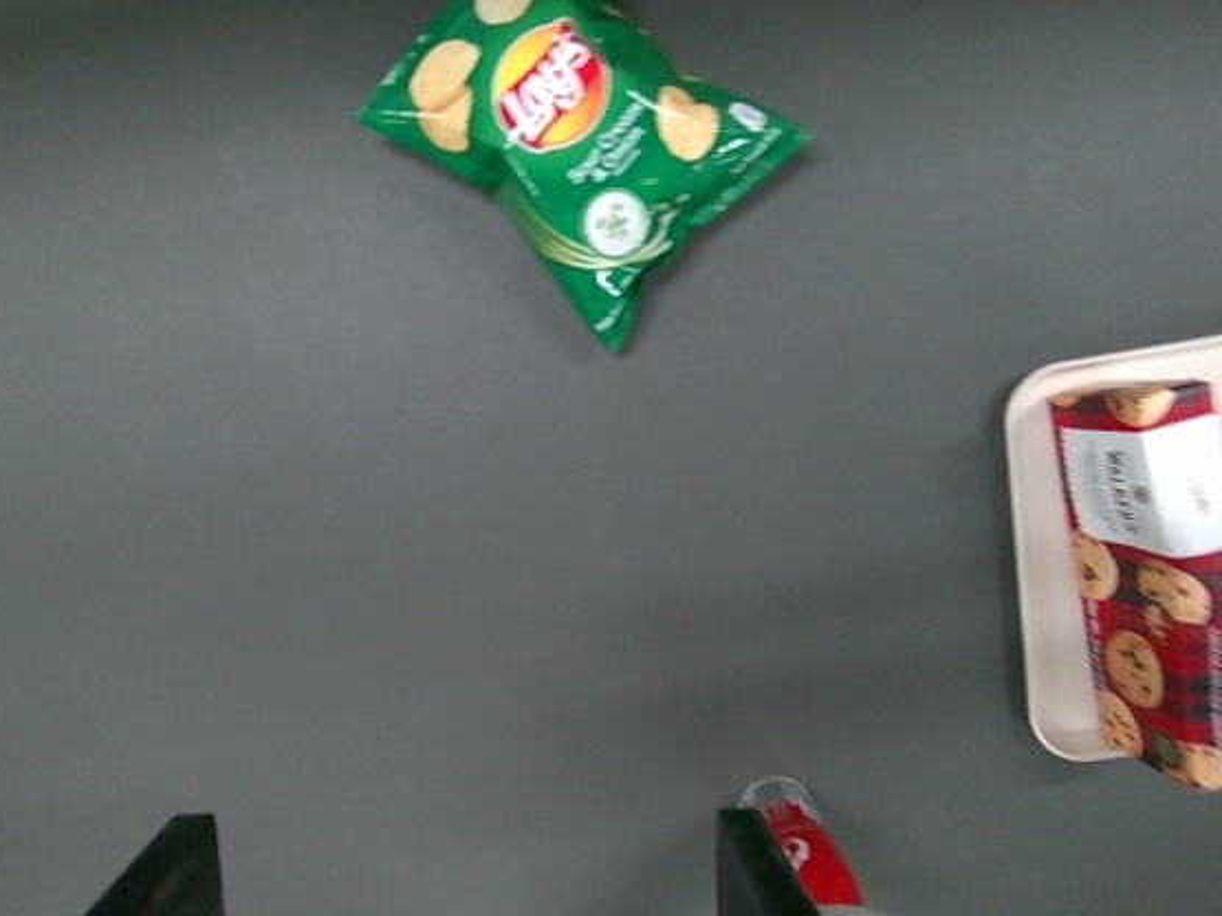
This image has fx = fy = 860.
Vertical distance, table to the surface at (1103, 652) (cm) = 2
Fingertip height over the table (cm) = 42
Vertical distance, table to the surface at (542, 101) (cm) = 8
